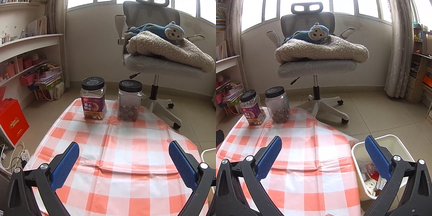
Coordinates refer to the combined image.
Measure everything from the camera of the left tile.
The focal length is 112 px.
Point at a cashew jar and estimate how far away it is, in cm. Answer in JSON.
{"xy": [93, 98], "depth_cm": 42.2}
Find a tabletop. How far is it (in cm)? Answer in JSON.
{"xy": [119, 183], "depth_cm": 26.8}
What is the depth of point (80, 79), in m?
1.314
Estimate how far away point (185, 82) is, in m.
1.218
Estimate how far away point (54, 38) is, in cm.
83.7
